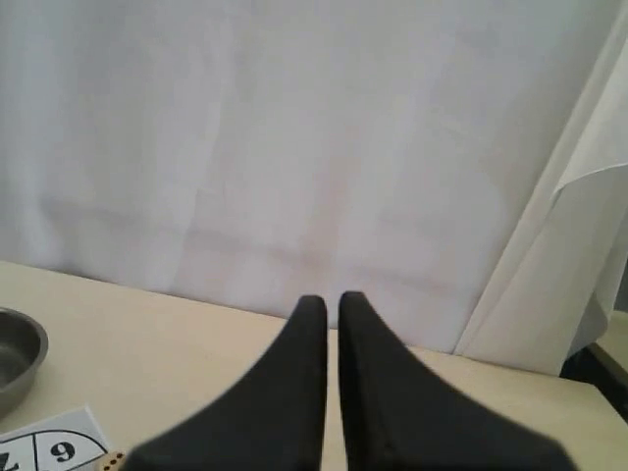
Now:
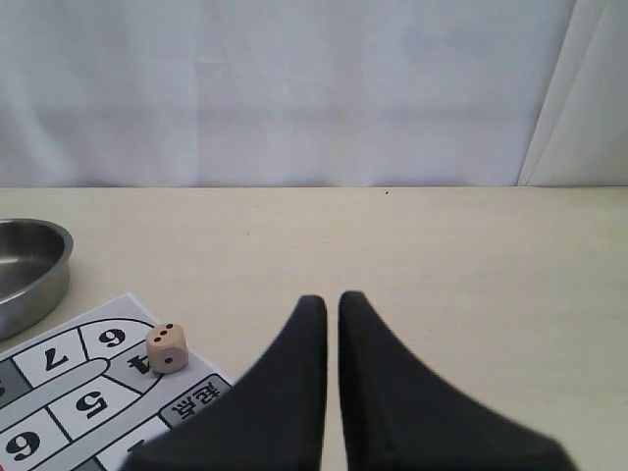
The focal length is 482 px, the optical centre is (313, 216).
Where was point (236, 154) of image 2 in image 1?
[213, 274]
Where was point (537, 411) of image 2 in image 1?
out of view
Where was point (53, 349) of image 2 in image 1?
[7, 454]
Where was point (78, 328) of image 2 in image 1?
[33, 435]
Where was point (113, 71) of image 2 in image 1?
[124, 184]
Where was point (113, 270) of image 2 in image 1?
[75, 375]
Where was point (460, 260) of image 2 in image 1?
hidden
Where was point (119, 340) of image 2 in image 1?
[68, 456]
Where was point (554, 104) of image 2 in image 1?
[493, 294]
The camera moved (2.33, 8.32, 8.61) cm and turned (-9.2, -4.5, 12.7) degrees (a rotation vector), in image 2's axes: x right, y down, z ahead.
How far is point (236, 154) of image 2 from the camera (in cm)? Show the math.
Match in image 1: (213, 274)
Lens distortion: small
With the camera's turn undone = (213, 274) rotated by (9.2, 4.5, -12.7) degrees = (259, 213)
Parallax in y = 213 − 154 = 59 px
Pixels from centre = 213 − 216 = -3 px
Depth = (focal length × move down − pixels from centre × move ahead) / parallax = (482 × 8.32 − (-3) × 8.61) / 59 = (4010.24 − (-25.83)) / 59 = 4036.07 / 59 = 68.4 cm
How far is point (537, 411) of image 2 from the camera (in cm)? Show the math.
Match in image 1: out of view, so can't triangulate
Depth by eye ≈ 36.3 cm
